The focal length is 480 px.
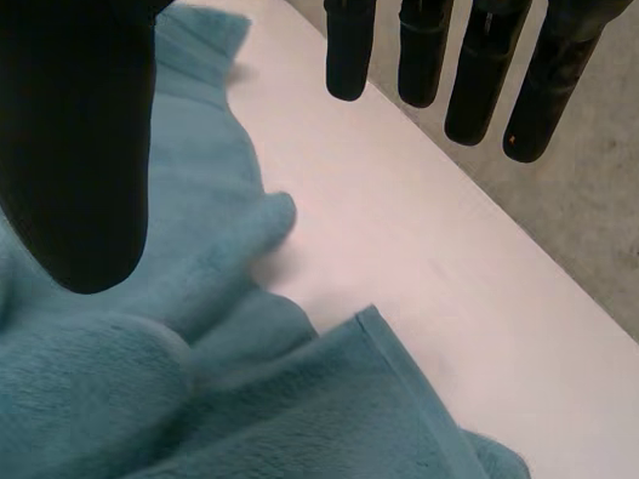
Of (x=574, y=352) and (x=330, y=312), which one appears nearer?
(x=330, y=312)

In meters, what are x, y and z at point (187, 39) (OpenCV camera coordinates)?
(-0.130, -0.198, 0.473)

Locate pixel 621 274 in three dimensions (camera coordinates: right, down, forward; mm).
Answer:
(370, 43, 567)

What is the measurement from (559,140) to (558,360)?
29.1cm

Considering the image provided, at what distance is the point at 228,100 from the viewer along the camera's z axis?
533 millimetres

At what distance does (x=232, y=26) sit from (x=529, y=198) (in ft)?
1.425

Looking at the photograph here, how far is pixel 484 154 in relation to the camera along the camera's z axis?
676mm

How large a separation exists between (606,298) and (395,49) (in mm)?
483

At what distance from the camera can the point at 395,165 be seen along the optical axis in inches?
23.94

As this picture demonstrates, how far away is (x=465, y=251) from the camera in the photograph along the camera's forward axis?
52.8cm

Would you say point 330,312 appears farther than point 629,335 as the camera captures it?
No

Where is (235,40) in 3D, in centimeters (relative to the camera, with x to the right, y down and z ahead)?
(-8.7, -20.8, 50.1)

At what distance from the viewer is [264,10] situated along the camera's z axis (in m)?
0.815

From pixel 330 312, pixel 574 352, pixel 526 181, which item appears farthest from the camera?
pixel 526 181

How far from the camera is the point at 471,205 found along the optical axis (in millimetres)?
620

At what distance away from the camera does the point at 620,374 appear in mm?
499

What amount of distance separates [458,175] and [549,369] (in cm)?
31.3

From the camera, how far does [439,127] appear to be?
0.716 meters

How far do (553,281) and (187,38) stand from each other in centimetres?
49.6

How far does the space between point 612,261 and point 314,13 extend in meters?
0.654

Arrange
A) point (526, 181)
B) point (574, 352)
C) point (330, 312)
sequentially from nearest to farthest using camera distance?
1. point (330, 312)
2. point (574, 352)
3. point (526, 181)

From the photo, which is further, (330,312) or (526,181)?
(526,181)

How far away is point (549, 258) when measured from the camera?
2.009 ft
